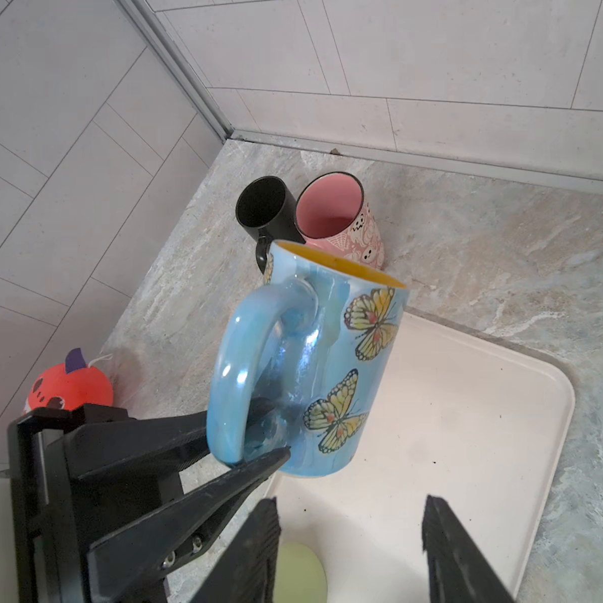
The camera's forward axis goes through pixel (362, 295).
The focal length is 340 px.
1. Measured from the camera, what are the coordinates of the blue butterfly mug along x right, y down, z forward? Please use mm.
(-5, 19, 163)
